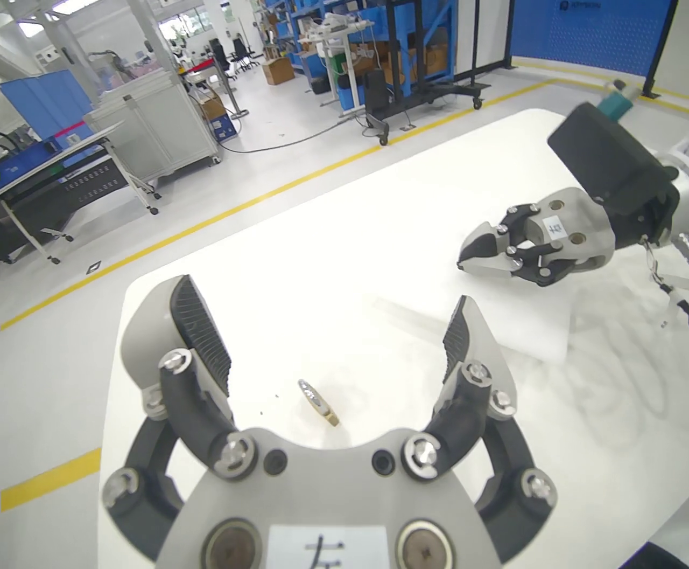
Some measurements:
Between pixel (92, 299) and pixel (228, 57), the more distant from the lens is pixel (228, 57).
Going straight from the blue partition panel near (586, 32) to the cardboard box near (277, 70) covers 15.1 ft.
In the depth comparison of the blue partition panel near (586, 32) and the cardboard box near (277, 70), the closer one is the blue partition panel.
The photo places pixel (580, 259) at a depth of 0.7 ft.
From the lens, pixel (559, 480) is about 0.6 ft away.
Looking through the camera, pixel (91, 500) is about 3.0 ft away.
